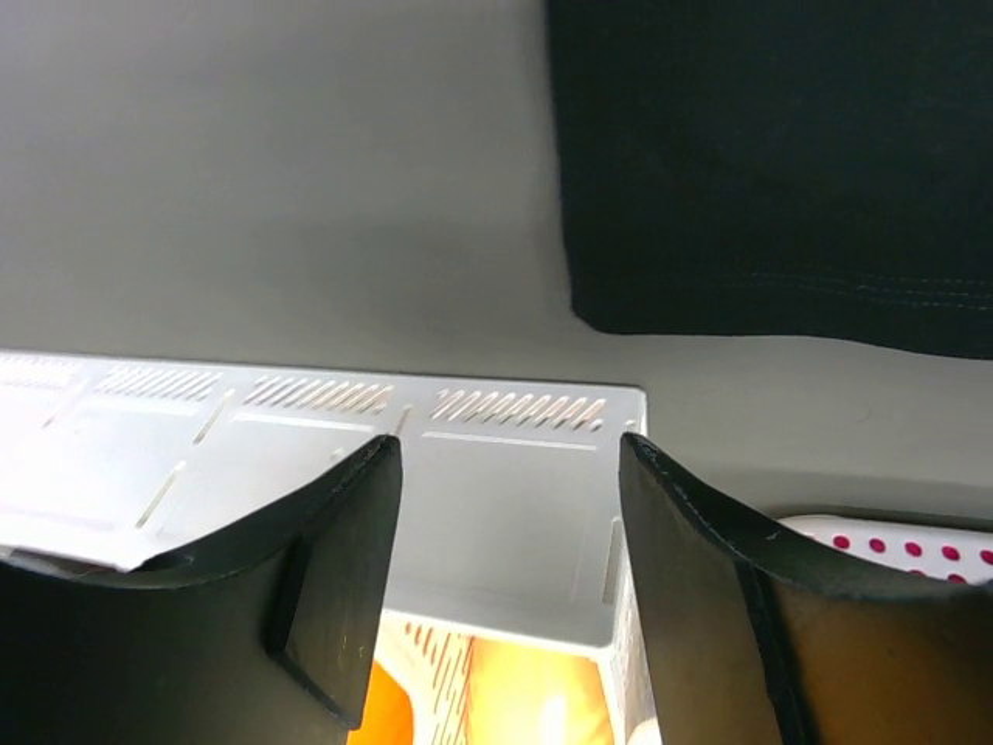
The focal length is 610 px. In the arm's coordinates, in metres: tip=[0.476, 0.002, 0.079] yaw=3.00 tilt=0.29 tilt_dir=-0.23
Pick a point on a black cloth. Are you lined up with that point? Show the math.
Black cloth: pixel (778, 162)
Spot straight below the gripper: (563, 297)
Offset right in the picture: about 0.048 m
Offset up in the picture: about 0.052 m
Picture right, in the arm's axes = (cos(yaw), sin(yaw)) = (cos(3.00), sin(3.00)) = (-0.990, 0.141)
Picture up, in the arm's axes = (-sin(yaw), cos(yaw)) = (-0.141, -0.990)
Move = offset right * picture right + offset up * picture up = 0.048 * (-0.990, 0.141) + 0.052 * (-0.141, -0.990) = (-0.055, -0.045) m
Target = tip + move = (0.476, 0.002) + (-0.055, -0.045) = (0.421, -0.043) m
Distance to move = sqrt((-0.055)^2 + (-0.045)^2) = 0.071 m
Lined up (within 0.02 m)? 0.071 >= 0.02, so no
